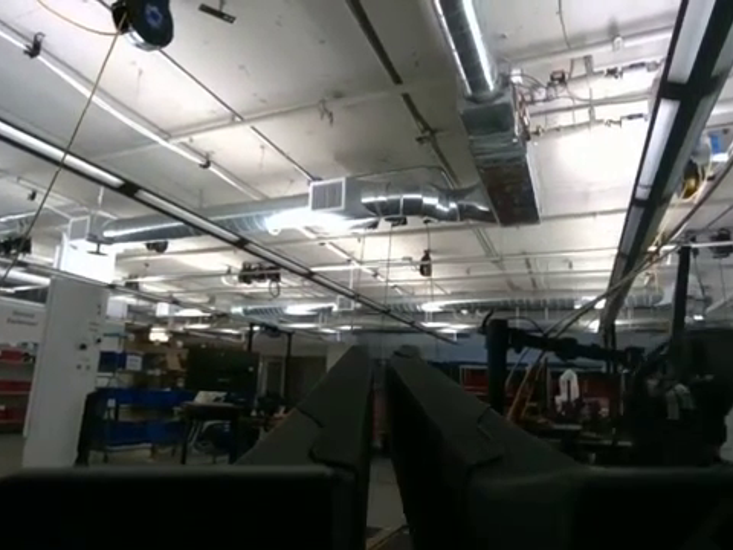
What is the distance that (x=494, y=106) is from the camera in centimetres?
241.4

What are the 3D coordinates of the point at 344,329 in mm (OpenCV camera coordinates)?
(-229, 542, 4939)

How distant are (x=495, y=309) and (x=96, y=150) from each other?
380.2 cm

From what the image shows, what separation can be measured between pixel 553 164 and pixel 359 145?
1.29 m

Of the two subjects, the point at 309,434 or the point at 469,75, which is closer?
the point at 309,434

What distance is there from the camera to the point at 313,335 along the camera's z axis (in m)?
4.87

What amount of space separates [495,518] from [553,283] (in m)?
5.26

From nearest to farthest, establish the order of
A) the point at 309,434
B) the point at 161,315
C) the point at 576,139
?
the point at 309,434 < the point at 576,139 < the point at 161,315

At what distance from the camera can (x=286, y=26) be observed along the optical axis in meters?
2.41

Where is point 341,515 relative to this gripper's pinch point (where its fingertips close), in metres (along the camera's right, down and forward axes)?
(-0.005, -0.003, -0.076)

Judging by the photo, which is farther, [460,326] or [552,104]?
[460,326]

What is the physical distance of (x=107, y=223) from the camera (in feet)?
14.05

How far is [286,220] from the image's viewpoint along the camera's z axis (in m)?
3.67

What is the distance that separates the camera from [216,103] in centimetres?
293.3

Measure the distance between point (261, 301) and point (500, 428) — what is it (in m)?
5.10

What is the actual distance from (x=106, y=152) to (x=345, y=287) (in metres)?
2.52

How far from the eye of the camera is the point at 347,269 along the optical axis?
5139 millimetres

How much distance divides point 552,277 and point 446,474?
5.23 meters

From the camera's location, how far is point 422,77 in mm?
2719

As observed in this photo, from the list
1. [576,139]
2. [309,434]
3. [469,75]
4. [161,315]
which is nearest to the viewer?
[309,434]

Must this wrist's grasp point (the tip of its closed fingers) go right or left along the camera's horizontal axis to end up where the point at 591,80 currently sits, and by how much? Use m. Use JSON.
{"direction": "right", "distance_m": 1.161}

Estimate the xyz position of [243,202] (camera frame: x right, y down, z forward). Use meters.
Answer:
(-1.021, -0.600, 4.043)

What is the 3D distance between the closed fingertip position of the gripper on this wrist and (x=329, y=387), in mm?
31

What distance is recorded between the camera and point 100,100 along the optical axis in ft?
9.48

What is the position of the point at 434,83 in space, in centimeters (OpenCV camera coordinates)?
(37.2, -106.1, 276.9)

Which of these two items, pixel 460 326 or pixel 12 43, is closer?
pixel 12 43

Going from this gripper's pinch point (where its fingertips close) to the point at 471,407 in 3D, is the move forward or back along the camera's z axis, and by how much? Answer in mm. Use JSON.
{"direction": "back", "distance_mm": 35}
